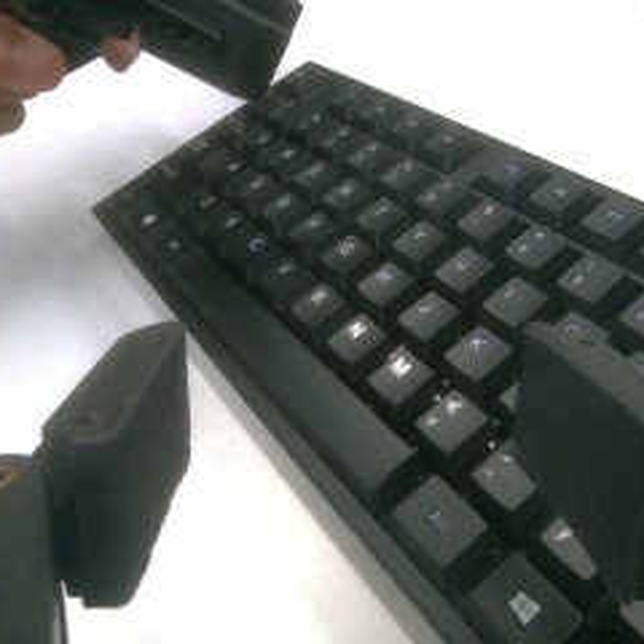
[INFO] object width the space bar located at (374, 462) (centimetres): 1.7
